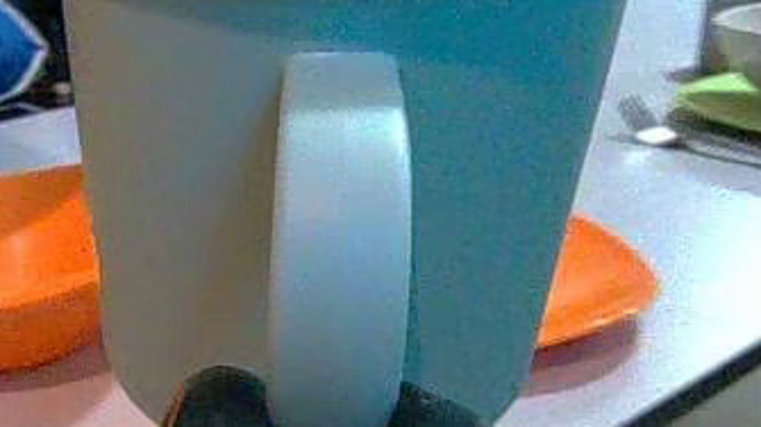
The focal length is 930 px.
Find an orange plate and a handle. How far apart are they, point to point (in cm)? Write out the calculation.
Orange plate: pixel (605, 282), depth ~ 43.0 cm
Handle: pixel (341, 162), depth ~ 8.7 cm
Offset in the image plane ~ 15.7 cm
Depth offset = 43.0 - 8.7 = 34.3 cm
Total distance = sqrt(offset in the image plane**2 + depth offset**2) = sqrt(15.7**2 + 34.3**2) = 37.7 cm
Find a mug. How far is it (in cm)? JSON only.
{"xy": [341, 32], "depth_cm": 9.8}
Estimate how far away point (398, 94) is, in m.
0.093
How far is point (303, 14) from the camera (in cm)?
9.8
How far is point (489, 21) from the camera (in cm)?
10.1
